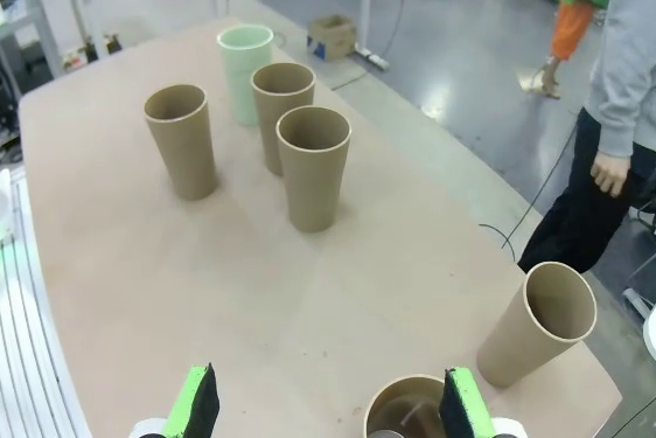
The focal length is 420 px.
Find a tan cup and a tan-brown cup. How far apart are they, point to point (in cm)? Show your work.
Tan cup: pixel (314, 134), depth ~ 53.4 cm
Tan-brown cup: pixel (550, 315), depth ~ 41.4 cm
Difference across the image ~ 34.5 cm
Depth difference = 53.4 - 41.4 = 12.0 cm
Total distance = sqrt(difference across the image**2 + depth difference**2) = sqrt(34.5**2 + 12.0**2) = 36.5 cm
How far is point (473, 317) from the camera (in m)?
0.517
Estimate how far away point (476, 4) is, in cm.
324.2
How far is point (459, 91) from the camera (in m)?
2.341
